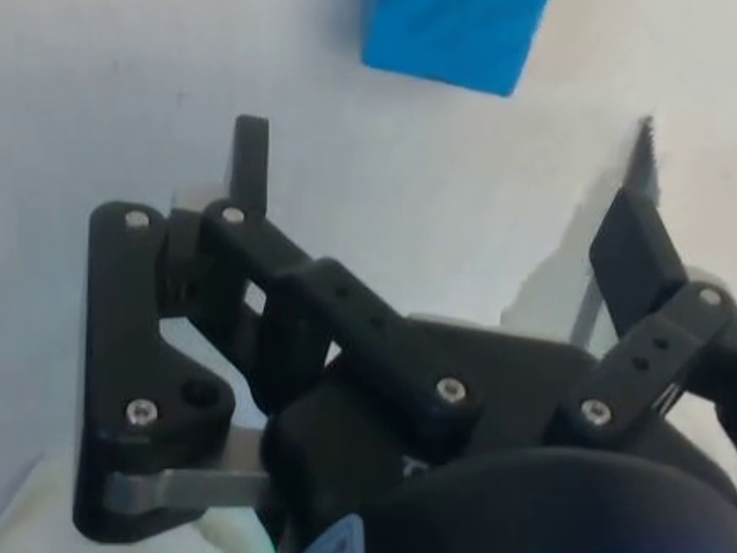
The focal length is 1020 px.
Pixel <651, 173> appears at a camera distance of 16in.
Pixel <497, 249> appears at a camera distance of 17in.
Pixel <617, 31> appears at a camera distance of 14in.
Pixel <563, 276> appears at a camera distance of 17in.
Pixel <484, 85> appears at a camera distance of 13in.
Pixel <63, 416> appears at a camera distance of 19in.
